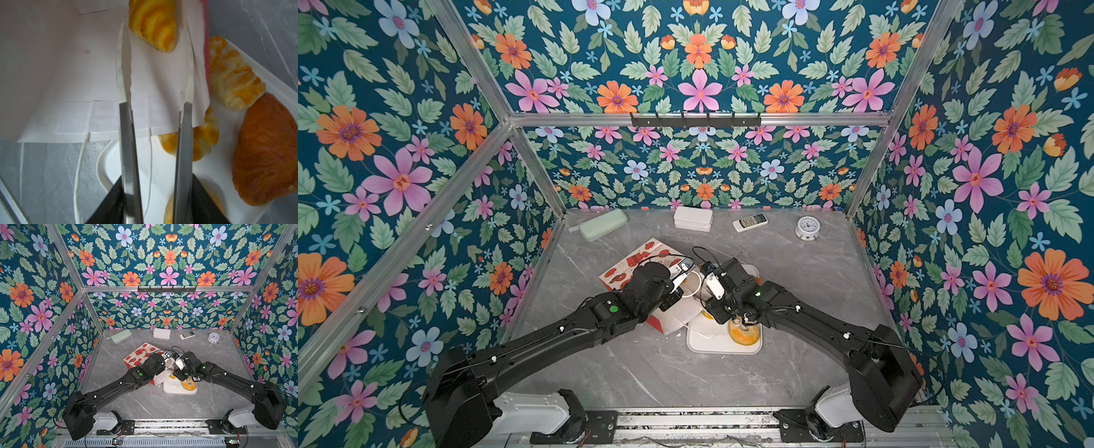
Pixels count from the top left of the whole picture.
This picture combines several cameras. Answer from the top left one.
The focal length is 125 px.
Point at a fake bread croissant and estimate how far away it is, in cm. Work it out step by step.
Position in the image: (153, 25)
Edges: (128, 26), (177, 26)
Span in pixels = 177 - 128 = 49 px
Actual span ≈ 7.3 cm
Distance from the camera = focal length * actual span / span in pixels = 125 * 7.3 / 49 = 18.6 cm
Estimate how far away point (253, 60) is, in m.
0.212
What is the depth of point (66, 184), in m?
0.216
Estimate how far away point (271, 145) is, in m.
0.152
